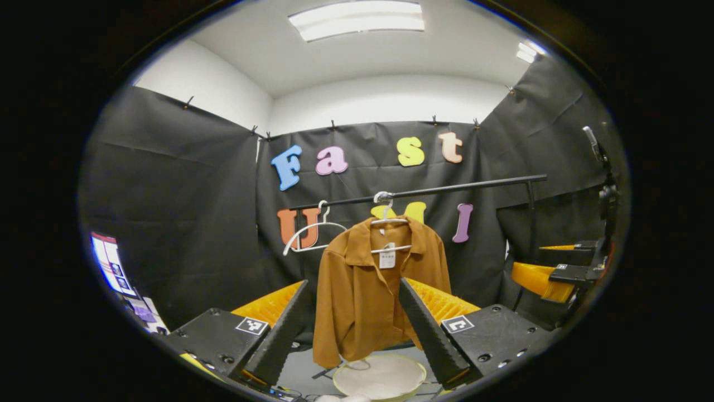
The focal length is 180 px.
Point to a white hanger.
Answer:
(386,220)

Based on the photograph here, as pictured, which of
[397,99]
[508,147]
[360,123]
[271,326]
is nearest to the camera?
[271,326]

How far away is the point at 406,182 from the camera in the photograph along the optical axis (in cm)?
106.6

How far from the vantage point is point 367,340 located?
1.303 ft

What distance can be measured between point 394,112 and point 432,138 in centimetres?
70.7

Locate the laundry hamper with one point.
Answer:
[381, 377]

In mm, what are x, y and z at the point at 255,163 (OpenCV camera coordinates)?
(-768, -343, 1128)

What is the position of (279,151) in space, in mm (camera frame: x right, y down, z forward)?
(-598, -448, 1184)

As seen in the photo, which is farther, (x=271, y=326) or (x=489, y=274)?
(x=489, y=274)

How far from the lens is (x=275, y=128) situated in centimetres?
175.2

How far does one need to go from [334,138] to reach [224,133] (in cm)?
79.0

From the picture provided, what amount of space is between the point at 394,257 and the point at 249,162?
117.0 cm

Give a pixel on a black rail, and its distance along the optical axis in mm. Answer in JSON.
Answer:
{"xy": [446, 188], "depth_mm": 405}

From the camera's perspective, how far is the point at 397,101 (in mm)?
1536

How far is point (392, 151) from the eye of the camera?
1.10m

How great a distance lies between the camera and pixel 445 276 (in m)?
0.46

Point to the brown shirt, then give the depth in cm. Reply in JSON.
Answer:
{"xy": [357, 296], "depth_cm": 43.3}

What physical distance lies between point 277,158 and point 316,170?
0.33 m

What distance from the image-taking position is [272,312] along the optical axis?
9.1 cm

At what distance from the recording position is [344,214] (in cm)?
107.8

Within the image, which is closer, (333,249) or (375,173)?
(333,249)
